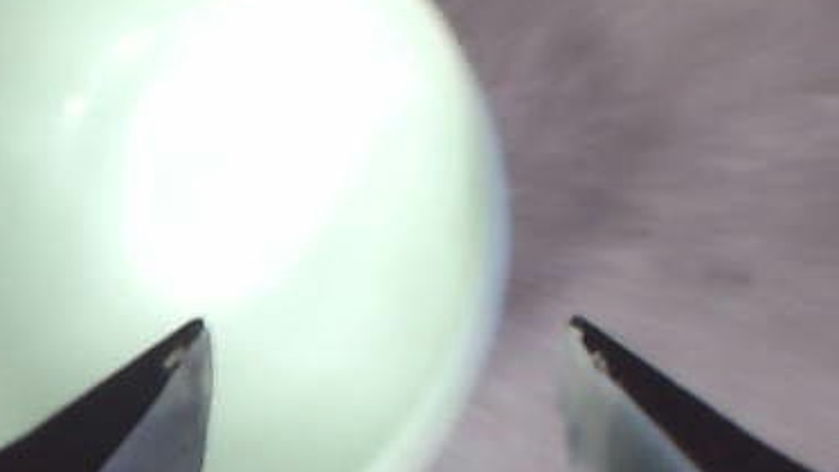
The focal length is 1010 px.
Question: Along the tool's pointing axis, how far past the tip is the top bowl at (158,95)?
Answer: roughly 4.8 inches

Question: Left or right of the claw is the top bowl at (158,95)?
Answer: left

